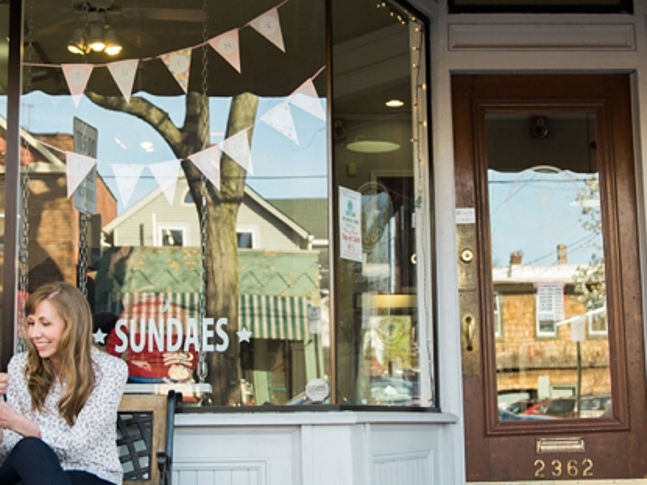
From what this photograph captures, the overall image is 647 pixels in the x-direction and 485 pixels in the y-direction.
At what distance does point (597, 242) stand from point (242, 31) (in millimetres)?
2352

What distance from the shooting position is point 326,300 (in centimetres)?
596

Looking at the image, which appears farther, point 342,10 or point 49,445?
point 342,10

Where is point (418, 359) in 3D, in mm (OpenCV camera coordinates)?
(492, 602, 6555)

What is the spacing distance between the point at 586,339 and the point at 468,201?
98 cm

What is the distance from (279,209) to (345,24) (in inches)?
37.9

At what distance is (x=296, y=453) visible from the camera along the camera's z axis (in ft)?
18.1

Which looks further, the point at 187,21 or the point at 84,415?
the point at 187,21

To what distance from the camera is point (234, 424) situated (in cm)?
550

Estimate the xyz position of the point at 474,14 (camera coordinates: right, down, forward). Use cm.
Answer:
(83, -125, 690)

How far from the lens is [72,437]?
4.75 m

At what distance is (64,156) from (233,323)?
112cm

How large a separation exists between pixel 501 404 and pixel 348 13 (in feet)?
7.46

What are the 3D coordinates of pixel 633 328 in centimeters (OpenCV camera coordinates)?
(167, 46, 683)

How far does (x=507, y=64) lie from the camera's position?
690 centimetres

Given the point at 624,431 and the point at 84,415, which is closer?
the point at 84,415

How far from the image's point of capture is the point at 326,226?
599cm

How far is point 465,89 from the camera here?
22.9 feet

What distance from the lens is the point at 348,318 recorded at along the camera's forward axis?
6.09 m

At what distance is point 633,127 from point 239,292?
250cm

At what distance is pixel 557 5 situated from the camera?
6.94 m
